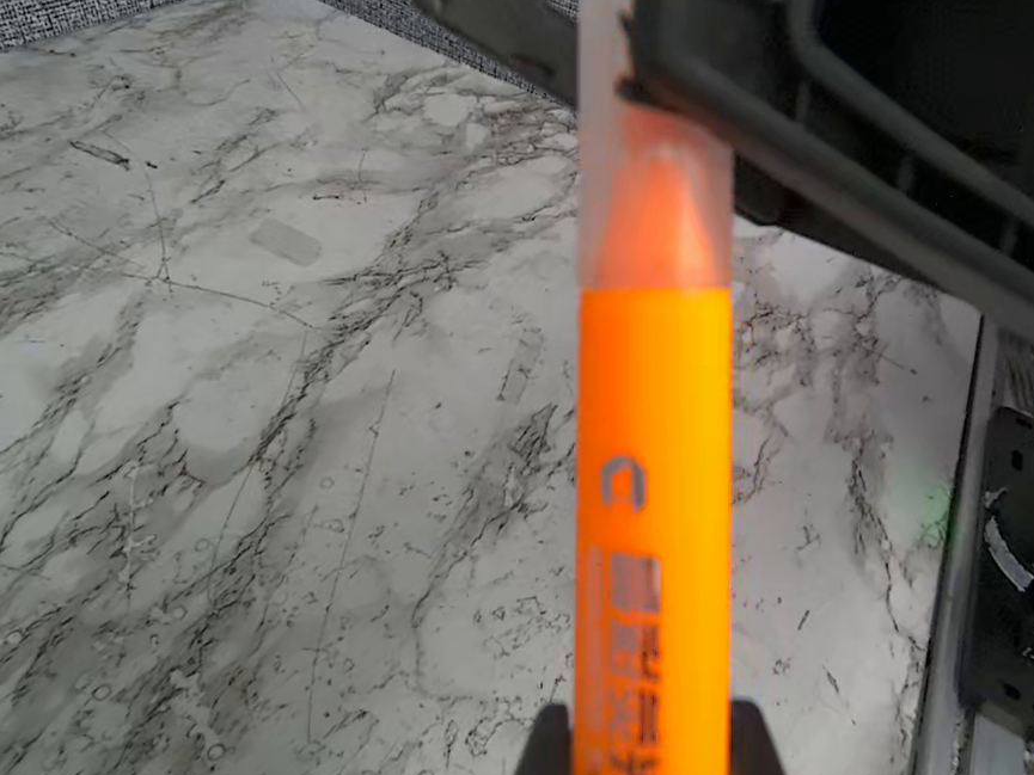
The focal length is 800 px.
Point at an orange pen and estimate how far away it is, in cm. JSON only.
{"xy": [652, 503], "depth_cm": 6.9}
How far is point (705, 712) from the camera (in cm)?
7.0
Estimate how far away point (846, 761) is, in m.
0.318
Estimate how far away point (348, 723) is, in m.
0.289
